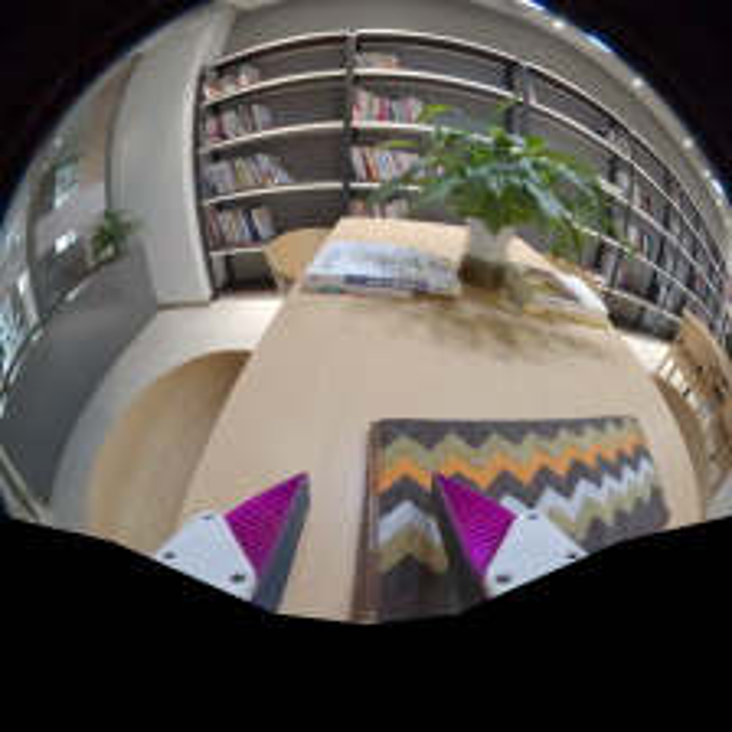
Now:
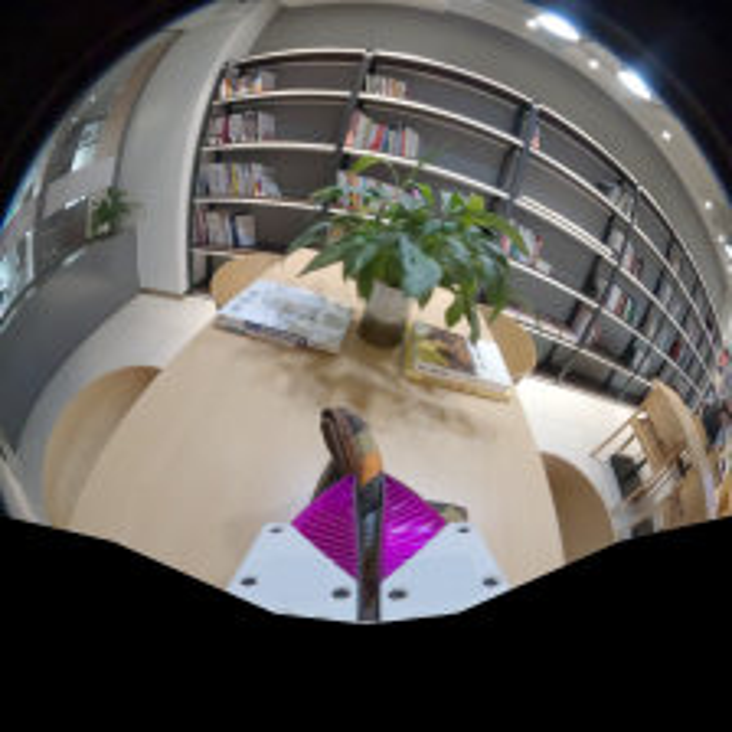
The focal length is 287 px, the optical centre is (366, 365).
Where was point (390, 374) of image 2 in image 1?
[513, 311]
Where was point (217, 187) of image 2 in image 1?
[224, 186]
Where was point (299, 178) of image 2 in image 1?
[308, 161]
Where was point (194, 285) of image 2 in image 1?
[218, 290]
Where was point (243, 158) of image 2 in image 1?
[245, 152]
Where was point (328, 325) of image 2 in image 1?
[436, 270]
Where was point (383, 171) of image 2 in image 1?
[394, 141]
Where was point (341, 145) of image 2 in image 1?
[348, 120]
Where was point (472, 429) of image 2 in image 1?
[599, 353]
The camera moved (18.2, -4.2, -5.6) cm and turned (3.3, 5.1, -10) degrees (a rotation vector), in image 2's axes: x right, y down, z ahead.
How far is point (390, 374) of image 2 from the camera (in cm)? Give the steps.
Match in image 1: (513, 311)
Lens distortion: too large to triangulate
Depth by eye ≈ 52.8 cm
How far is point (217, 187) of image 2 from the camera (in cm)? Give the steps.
Match in image 1: (224, 186)
Lens distortion: too large to triangulate
Depth by eye ≈ 158.5 cm
